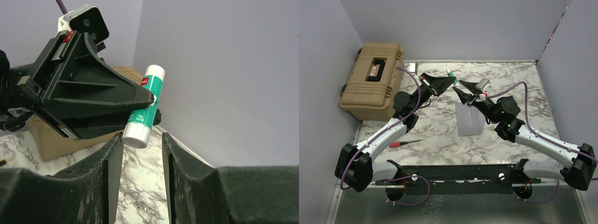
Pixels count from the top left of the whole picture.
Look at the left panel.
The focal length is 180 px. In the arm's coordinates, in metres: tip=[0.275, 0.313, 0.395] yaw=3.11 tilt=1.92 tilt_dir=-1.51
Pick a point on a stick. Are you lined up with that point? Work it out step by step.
Stick: pixel (144, 108)
Where the gripper would land, going straight down: (143, 137)
Error right in the image: about -0.004 m
Error up in the image: about 0.002 m
Image right, in the arm's axes = (cos(yaw), sin(yaw)) = (cos(3.11), sin(3.11)) = (-1.000, 0.032)
Image up, in the arm's axes = (-sin(yaw), cos(yaw)) = (-0.032, -1.000)
Move = error right * image right + error up * image up = -0.004 * (-1.000, 0.032) + 0.002 * (-0.032, -1.000) = (0.004, -0.002) m
Goal = tip + move = (0.275, 0.313) + (0.004, -0.002) = (0.279, 0.311) m
Length of the move = sqrt(0.004^2 + (-0.002)^2) = 0.004 m
Lined up (within 0.02 m)? 0.004 < 0.02, so yes
